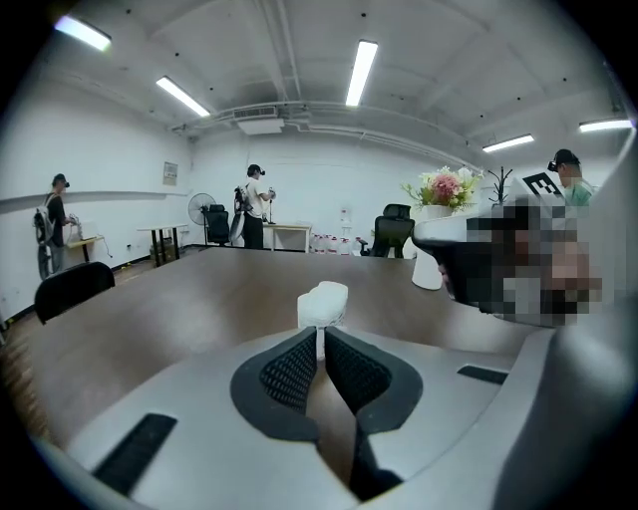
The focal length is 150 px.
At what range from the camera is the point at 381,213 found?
3.092 m

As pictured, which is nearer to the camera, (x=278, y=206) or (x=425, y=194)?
(x=425, y=194)

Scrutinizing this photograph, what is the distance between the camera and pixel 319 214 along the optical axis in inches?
123.45

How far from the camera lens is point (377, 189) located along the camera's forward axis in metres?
3.005

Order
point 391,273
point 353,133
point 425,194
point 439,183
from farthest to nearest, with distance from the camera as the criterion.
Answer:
point 353,133 > point 391,273 > point 425,194 > point 439,183

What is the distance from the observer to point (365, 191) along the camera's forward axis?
302.1cm

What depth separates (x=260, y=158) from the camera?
113.52 inches

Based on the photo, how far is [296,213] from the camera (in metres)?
3.140

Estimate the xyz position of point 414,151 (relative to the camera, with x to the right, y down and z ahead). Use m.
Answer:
(2.218, -2.389, 2.808)

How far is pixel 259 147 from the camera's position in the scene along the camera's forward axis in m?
2.826

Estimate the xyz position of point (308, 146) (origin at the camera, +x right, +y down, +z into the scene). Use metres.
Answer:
(-0.238, -2.285, 2.838)

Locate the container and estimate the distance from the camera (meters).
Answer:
(324,304), 0.161 meters

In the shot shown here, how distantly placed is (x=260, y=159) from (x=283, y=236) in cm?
180.3

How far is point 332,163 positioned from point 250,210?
6.666 feet

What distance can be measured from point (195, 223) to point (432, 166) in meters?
5.676

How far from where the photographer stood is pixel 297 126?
2.370 m

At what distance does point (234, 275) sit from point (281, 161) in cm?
327.1

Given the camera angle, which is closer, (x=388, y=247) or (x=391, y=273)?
(x=391, y=273)
